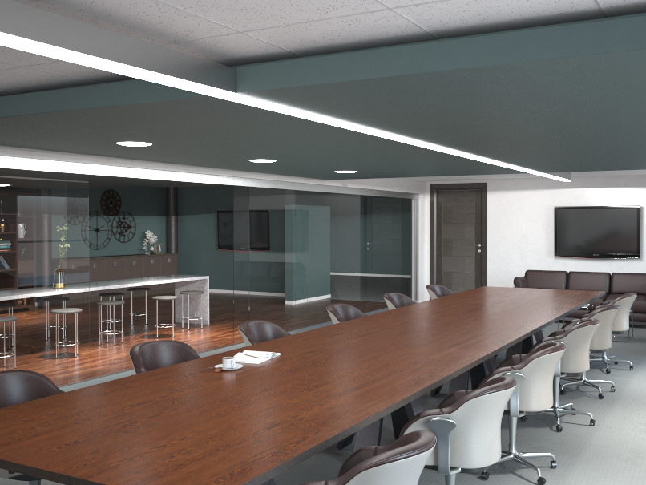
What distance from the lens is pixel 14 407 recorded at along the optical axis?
9.70 ft

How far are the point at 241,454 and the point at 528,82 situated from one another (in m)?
1.82

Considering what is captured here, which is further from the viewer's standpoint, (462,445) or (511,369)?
(511,369)

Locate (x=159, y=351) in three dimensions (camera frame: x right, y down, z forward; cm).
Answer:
(-96, 64, 422)

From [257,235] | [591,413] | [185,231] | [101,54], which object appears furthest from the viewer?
[185,231]

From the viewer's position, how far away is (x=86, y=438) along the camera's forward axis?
2.53m

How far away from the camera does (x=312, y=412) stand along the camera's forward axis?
2.83 m

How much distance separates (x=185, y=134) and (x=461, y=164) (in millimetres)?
3235

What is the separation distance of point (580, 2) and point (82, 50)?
1680mm

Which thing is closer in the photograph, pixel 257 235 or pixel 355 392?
pixel 355 392

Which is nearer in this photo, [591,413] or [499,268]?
[591,413]

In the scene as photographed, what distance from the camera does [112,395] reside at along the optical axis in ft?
10.3

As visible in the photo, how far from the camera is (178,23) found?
264cm

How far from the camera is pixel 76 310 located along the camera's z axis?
6.18 metres

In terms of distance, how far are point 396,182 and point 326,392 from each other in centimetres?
857

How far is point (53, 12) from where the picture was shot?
2520 mm

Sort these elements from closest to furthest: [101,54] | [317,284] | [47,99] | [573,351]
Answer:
[101,54]
[47,99]
[573,351]
[317,284]

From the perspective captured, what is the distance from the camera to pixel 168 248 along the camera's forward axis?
15.4 m

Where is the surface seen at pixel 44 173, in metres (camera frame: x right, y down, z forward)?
(-2.26, -0.56, 5.87)

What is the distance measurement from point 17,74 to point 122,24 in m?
1.21

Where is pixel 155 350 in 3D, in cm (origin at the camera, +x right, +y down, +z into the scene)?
(-98, 63, 421)

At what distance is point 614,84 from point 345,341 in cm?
231

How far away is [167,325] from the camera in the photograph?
9.34 metres
